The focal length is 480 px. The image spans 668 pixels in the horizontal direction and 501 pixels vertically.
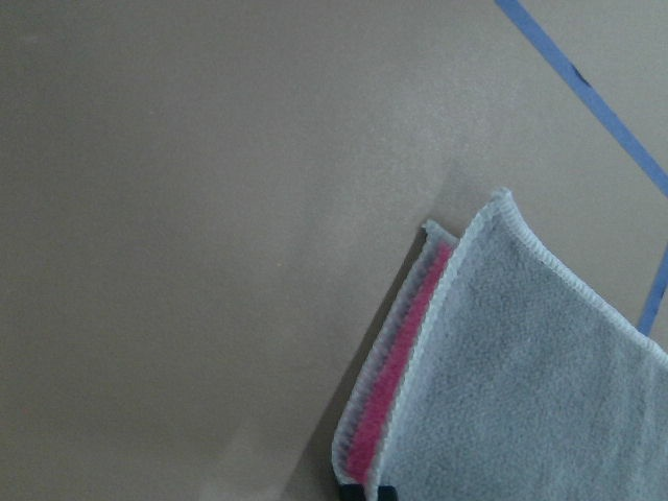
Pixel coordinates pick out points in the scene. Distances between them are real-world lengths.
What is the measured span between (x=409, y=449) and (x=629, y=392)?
118 mm

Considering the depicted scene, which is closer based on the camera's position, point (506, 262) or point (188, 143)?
point (188, 143)

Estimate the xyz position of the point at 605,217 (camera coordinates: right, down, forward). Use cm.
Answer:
(12.4, -1.6, 22.1)

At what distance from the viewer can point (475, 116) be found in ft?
0.636

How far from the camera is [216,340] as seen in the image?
5.88 inches

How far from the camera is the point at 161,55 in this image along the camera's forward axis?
146 mm

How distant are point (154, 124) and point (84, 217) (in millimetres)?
34

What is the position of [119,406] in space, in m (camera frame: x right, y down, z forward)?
(-0.061, 0.044, 0.138)

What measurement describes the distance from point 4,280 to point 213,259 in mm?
55

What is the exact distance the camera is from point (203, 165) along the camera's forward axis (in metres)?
0.150

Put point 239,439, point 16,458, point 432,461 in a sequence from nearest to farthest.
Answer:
point 16,458, point 239,439, point 432,461

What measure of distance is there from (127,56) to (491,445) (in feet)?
0.610

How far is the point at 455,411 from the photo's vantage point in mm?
182

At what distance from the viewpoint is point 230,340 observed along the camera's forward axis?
0.151 meters

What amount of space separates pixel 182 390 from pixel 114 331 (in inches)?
1.04

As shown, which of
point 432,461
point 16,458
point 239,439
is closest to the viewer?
point 16,458

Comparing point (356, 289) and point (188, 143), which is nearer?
point (188, 143)

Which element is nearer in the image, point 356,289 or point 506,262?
point 356,289

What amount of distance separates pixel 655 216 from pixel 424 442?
0.536 ft

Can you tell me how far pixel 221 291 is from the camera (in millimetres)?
151

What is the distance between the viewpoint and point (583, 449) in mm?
209

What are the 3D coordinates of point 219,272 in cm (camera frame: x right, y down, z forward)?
(-3.6, 0.6, 15.1)

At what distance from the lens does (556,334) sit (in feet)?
0.667
